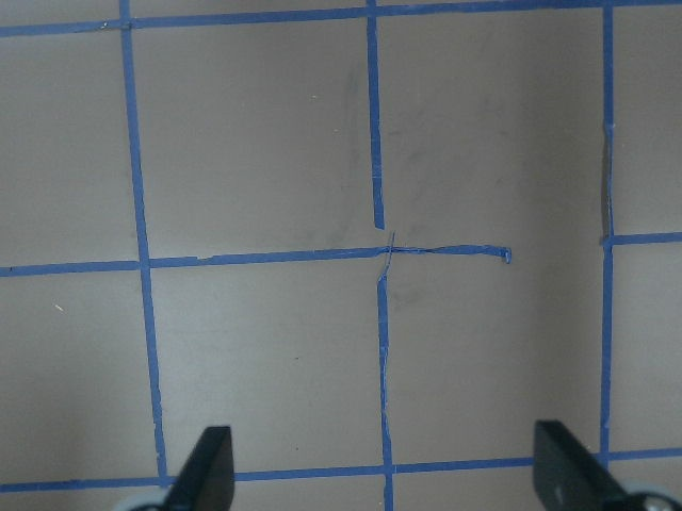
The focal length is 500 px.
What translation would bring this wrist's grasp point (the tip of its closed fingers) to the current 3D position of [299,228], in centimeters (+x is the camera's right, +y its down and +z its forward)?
(-5.5, -8.7, 34.2)

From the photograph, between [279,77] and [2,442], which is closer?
[279,77]

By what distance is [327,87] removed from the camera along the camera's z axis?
1.596ft

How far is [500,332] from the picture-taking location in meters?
0.516

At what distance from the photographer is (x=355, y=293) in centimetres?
51.0

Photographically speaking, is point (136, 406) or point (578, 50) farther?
point (136, 406)

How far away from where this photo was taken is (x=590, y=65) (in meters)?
0.486

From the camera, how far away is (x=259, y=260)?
505 millimetres

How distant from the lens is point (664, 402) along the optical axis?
52.6 centimetres

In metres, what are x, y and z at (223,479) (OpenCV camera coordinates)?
(-0.032, 0.061, 0.135)

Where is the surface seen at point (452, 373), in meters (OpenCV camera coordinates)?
(0.116, 0.122, 0.521)

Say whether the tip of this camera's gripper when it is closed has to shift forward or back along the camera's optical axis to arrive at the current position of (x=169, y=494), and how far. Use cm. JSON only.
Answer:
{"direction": "back", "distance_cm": 4.9}

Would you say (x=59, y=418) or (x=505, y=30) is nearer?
(x=505, y=30)

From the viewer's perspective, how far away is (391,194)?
1.637ft

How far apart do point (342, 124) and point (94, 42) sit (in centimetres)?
25.4

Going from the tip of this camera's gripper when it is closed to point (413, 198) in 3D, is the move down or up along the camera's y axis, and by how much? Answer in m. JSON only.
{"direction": "up", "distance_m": 0.117}

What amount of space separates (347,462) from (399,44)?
0.434 metres

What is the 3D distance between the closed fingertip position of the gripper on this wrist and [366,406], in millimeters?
377

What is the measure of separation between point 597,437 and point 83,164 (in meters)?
0.605

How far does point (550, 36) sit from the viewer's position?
0.483 metres

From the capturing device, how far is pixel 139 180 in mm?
495

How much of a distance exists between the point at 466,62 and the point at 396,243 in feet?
0.623

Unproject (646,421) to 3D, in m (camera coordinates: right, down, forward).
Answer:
(0.326, 0.176, 0.528)

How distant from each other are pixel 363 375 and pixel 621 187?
32.6 cm

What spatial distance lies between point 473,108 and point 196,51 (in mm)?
277
